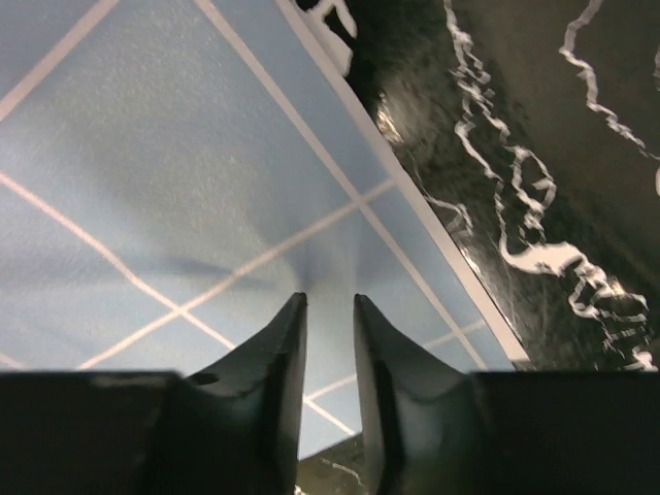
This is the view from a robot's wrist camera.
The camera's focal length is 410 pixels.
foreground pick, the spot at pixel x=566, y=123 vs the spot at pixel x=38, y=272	The spot at pixel x=566, y=123
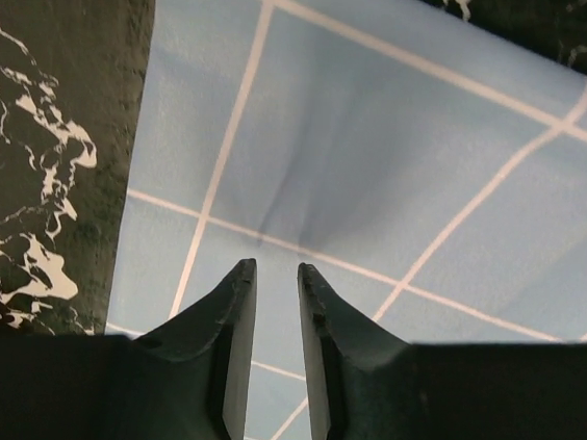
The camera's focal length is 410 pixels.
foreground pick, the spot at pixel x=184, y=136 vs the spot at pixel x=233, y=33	The spot at pixel x=233, y=33
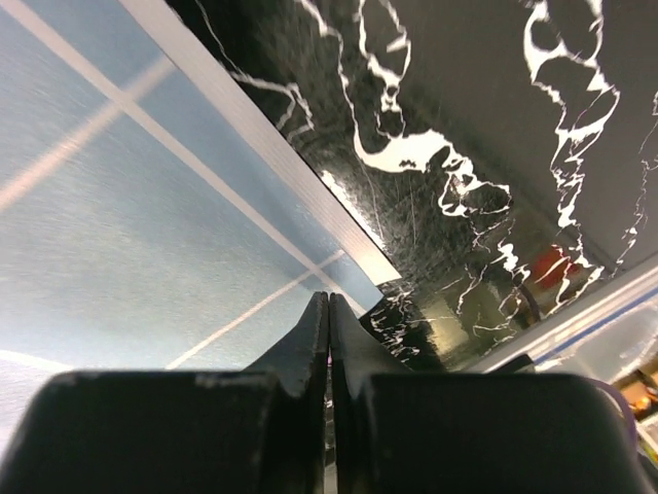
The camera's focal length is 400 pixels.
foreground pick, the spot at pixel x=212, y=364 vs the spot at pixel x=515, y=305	The spot at pixel x=212, y=364
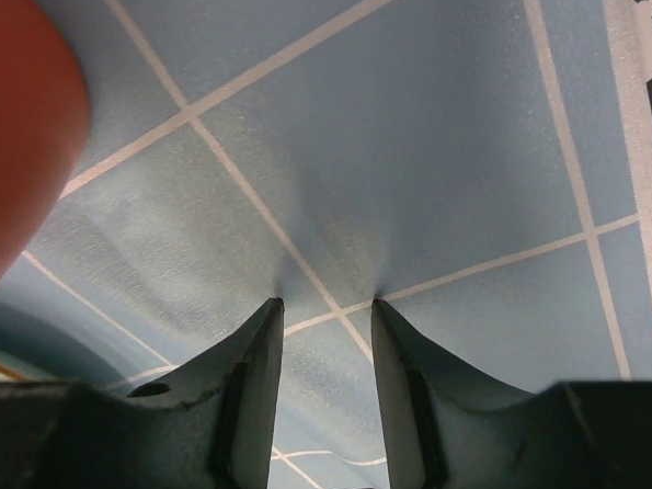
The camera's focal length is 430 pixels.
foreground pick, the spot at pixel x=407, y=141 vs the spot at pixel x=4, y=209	The spot at pixel x=4, y=209
